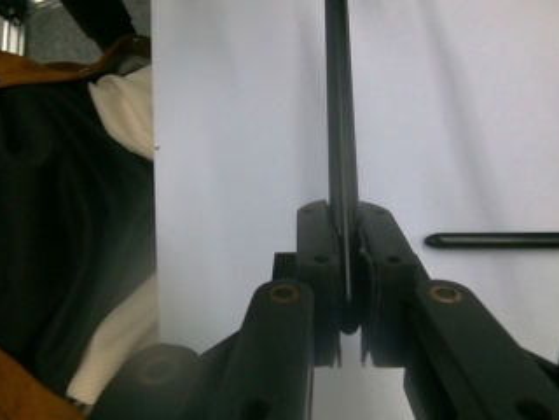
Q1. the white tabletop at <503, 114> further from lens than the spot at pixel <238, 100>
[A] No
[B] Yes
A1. [A]

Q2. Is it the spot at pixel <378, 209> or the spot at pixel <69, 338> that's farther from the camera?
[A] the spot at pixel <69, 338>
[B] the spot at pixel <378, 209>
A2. [A]

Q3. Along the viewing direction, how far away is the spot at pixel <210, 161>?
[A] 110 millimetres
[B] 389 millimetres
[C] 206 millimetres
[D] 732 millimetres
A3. [C]

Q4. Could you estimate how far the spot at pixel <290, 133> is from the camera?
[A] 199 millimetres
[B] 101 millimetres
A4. [A]

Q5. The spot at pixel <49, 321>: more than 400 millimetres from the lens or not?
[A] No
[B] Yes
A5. [A]

